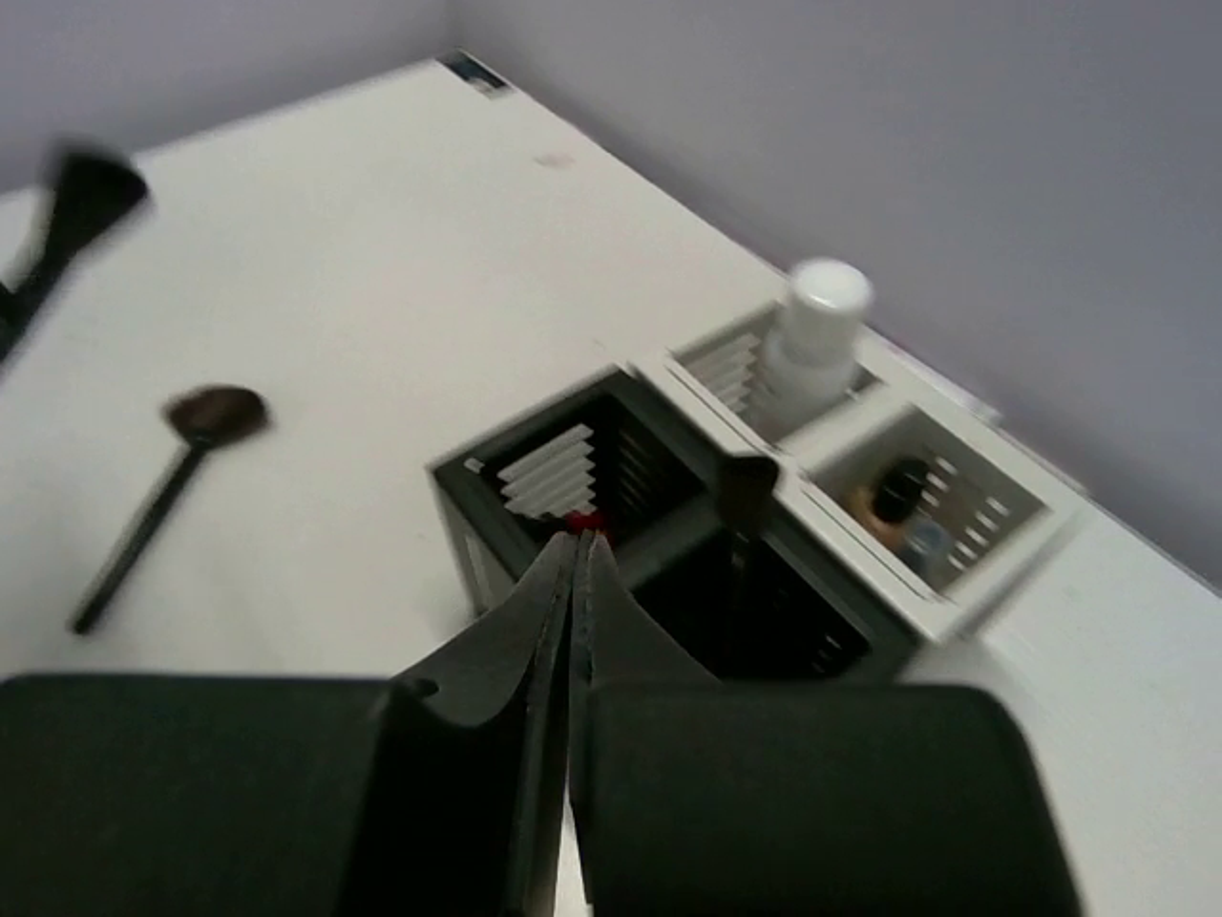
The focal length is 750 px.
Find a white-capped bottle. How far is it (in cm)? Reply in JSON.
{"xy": [808, 352], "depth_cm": 33.3}
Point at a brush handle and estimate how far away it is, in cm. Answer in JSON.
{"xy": [111, 577], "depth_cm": 43.8}
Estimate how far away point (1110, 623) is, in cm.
42.2
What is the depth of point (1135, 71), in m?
0.369
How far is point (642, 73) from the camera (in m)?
0.668
